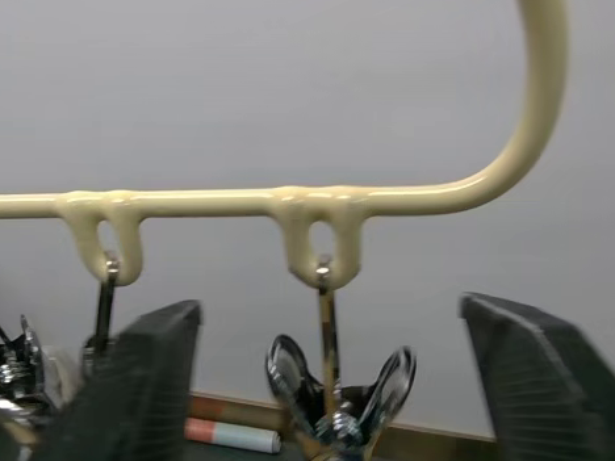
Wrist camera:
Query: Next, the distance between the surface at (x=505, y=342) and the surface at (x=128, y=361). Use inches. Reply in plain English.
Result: That's roughly 2.4 inches.
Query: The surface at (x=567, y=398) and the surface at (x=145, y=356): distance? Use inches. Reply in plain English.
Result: Just about 2.4 inches.
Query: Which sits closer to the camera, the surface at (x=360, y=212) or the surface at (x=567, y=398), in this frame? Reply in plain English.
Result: That's the surface at (x=567, y=398).
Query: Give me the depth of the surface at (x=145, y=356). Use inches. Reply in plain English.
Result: I'd say 3.0 inches.
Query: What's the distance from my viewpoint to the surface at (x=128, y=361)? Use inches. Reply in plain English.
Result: 2.9 inches or so.
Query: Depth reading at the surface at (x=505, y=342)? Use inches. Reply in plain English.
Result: Roughly 3.4 inches.
